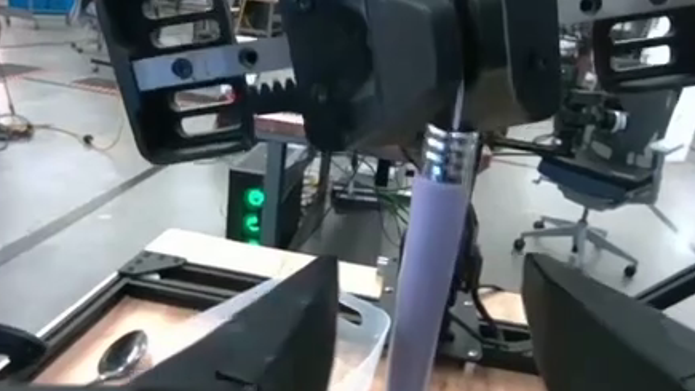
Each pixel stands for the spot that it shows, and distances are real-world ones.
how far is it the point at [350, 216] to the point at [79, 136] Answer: 235 cm
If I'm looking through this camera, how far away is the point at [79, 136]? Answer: 390 cm
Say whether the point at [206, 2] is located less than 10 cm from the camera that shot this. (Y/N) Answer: N
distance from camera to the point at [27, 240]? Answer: 249 cm
